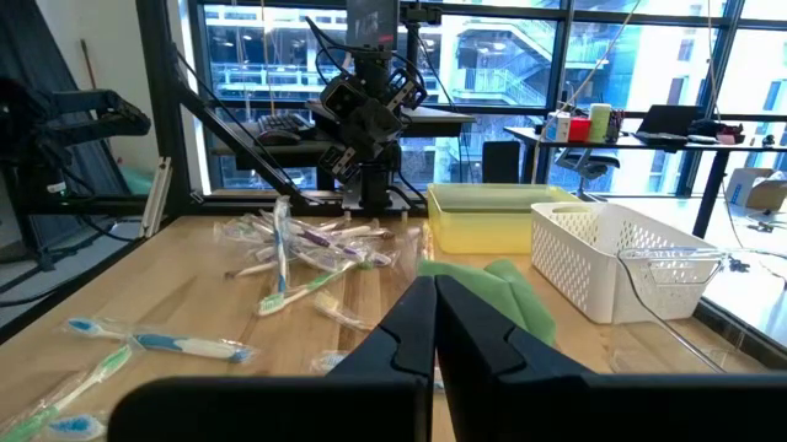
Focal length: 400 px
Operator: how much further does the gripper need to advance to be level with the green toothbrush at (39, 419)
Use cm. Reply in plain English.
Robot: Measured along the approach axis, the fingertips are short of the green toothbrush at (39, 419) by 12.4 cm.
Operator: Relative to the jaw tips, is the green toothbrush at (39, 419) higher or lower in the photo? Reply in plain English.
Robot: The green toothbrush at (39, 419) is lower in the photo.
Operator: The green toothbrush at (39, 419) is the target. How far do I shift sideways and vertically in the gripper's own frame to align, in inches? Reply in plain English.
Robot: The alignment correction needed for the green toothbrush at (39, 419) in gripper coordinates is 10.8 in to the left and 7.1 in down.
